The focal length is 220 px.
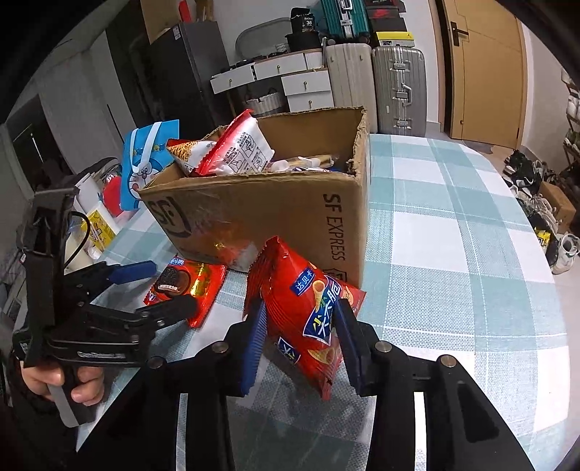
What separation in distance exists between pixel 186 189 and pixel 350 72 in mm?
1732

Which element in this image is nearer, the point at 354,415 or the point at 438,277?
the point at 354,415

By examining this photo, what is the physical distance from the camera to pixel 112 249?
34.5 cm

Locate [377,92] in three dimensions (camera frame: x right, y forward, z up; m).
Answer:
(0.581, 1.309, 1.201)

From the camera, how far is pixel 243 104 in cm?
173.9

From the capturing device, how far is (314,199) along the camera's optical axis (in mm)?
127

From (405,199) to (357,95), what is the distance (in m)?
1.60

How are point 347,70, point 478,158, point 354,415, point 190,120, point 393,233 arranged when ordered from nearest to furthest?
point 354,415, point 393,233, point 478,158, point 347,70, point 190,120

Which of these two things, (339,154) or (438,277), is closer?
(438,277)

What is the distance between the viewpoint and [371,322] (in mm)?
170

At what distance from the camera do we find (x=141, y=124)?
6.749ft

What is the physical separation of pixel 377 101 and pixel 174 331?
6.068 feet

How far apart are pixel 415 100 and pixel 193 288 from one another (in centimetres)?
182.8

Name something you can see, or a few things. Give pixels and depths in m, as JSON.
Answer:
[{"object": "blue Doraemon bag", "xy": [149, 159], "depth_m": 0.514}, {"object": "cardboard SF box", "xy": [276, 214], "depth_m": 0.146}, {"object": "red Oreo packet", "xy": [189, 286], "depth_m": 0.201}, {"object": "red cone-snack bag", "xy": [308, 308], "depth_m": 0.114}]

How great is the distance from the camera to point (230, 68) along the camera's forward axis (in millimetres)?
1427

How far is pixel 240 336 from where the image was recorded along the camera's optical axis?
0.279 ft

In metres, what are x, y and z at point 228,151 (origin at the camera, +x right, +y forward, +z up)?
(-0.058, 0.159, 0.079)

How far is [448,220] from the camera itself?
229 mm
